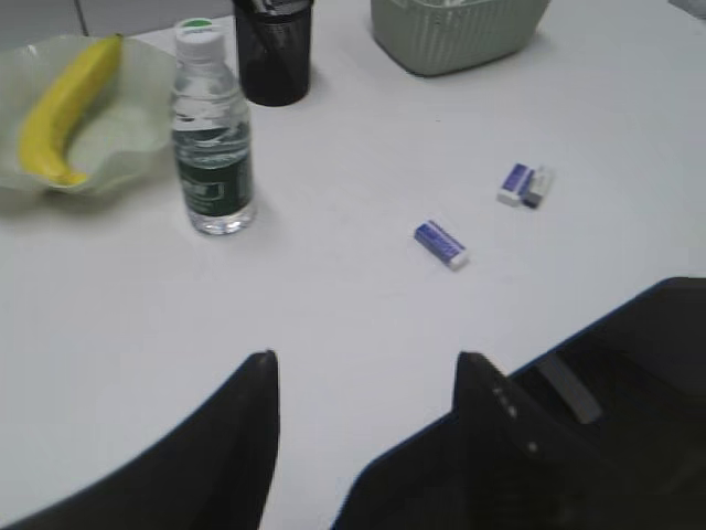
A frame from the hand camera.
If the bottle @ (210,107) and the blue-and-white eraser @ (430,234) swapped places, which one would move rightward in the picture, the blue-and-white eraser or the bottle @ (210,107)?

the bottle

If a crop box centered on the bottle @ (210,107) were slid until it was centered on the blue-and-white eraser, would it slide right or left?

right

